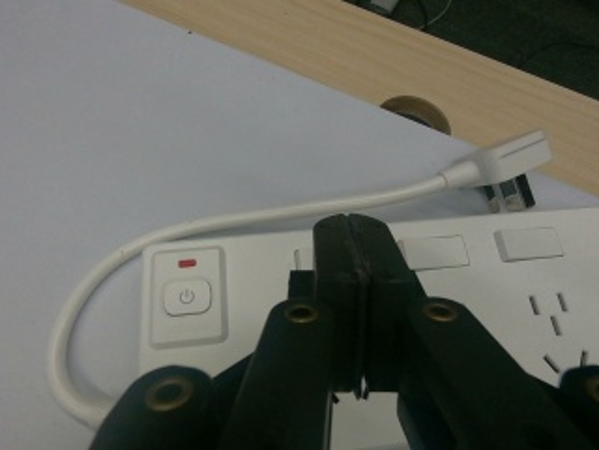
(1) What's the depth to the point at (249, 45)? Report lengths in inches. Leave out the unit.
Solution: 10.9
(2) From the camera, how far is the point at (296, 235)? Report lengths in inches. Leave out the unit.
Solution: 6.8
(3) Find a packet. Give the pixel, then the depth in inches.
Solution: Not found
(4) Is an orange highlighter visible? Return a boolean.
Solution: False
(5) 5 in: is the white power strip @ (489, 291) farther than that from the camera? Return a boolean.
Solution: True
